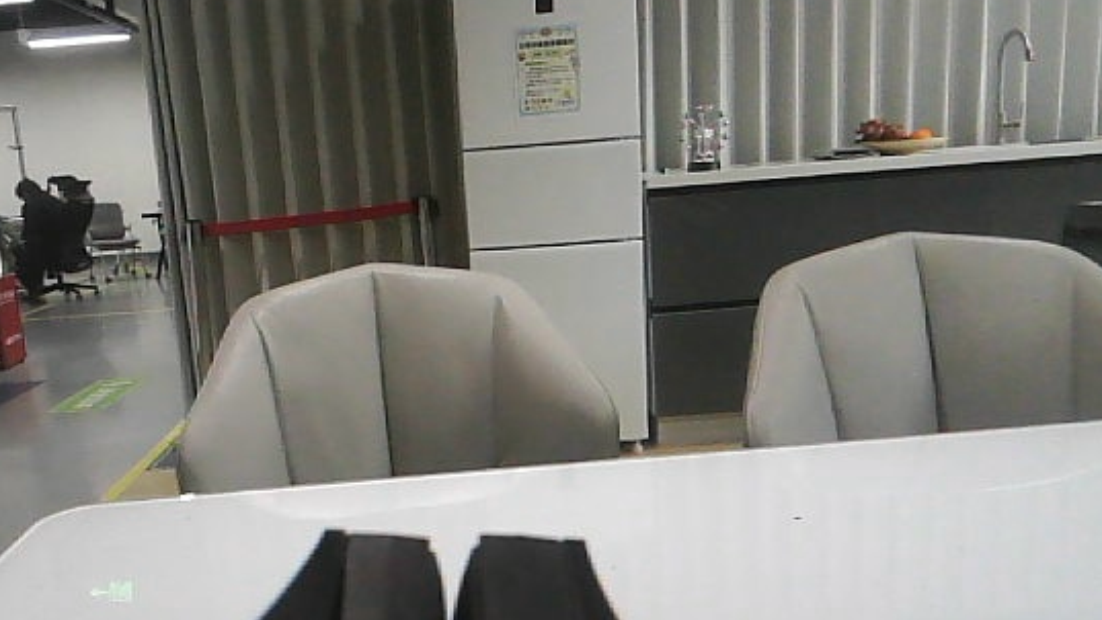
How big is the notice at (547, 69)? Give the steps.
Real size ≈ 25.7 cm
Edges: (546, 28), (550, 112)
Size in the image = √((550 - 546)² + (112 - 28)²) = 84 px
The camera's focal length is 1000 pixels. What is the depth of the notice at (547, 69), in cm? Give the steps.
Depth = focal length · real size / size in the image = 1000 · 25.7 / 84 = 306.0 cm
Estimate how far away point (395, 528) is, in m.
0.80
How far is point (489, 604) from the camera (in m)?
0.10
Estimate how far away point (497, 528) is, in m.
0.79
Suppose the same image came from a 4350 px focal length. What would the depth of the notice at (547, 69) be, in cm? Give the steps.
Depth = focal length · real size / size in the image = 4350 · 25.7 / 84 = 1330.9 cm
